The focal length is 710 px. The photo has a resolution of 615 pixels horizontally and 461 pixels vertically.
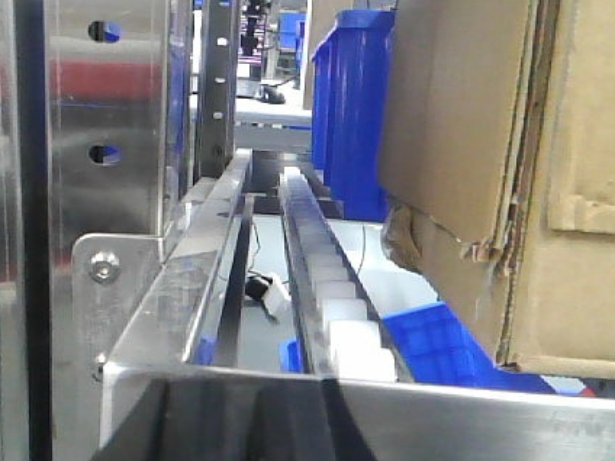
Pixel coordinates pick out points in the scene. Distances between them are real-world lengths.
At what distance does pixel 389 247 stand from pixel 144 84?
16.8 centimetres

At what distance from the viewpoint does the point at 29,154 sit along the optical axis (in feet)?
0.883

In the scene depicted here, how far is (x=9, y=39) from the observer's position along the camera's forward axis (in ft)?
0.824

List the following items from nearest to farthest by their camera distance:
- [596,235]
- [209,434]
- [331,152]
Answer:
[209,434] < [596,235] < [331,152]

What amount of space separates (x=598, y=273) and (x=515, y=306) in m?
0.028

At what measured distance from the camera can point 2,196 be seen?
0.883 ft

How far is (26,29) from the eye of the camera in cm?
25.5

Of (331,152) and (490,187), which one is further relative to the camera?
(331,152)

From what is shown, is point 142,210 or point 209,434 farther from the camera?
point 142,210

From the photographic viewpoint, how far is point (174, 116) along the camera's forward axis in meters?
0.301

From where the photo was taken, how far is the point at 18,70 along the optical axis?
256 millimetres

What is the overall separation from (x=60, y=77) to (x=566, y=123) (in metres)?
0.177

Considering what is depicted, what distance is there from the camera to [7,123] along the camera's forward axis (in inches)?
10.27

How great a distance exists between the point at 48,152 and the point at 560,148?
0.183 metres

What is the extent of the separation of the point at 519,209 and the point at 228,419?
18.1 cm

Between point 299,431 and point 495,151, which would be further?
point 495,151

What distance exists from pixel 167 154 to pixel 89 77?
4.2 centimetres

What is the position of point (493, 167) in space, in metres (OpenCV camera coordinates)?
(0.064, -0.022, 0.258)

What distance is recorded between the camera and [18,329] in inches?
11.36

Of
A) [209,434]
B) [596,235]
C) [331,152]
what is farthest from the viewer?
[331,152]

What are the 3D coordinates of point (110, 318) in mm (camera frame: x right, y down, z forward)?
(-83, 37, 296)

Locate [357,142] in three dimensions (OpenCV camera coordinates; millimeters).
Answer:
(42, -75, 621)

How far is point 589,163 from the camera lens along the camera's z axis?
9.22 inches
